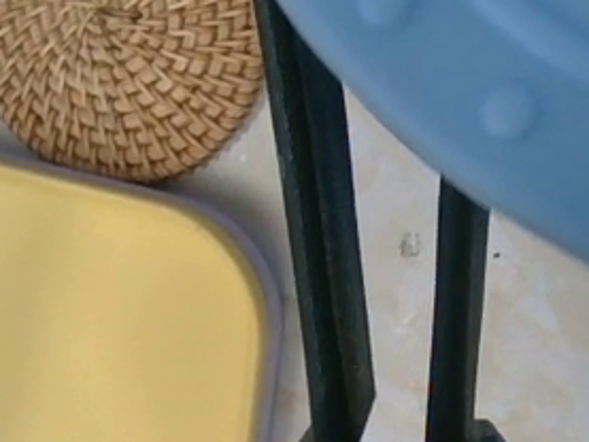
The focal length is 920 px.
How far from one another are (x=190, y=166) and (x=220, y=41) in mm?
37

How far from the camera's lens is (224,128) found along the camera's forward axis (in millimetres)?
268

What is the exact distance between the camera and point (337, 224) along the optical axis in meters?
0.111

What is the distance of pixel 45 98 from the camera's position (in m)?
0.289

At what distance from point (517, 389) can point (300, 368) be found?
0.066 metres

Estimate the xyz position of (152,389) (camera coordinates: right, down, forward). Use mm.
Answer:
(-43, 53, 291)

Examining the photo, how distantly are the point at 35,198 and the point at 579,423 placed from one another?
0.175 m

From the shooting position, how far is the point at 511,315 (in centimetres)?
24.9

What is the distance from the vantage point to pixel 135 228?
0.282 metres

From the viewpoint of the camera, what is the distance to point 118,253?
28.6 cm

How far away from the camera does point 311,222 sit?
11.2cm

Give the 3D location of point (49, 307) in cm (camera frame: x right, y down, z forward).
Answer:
(-7.4, 2.7, 30.0)

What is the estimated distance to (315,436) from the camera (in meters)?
0.122

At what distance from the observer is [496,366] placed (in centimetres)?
25.4

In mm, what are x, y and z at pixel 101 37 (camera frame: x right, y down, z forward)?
(-53, -51, 278)

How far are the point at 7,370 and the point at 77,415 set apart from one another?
0.028 meters
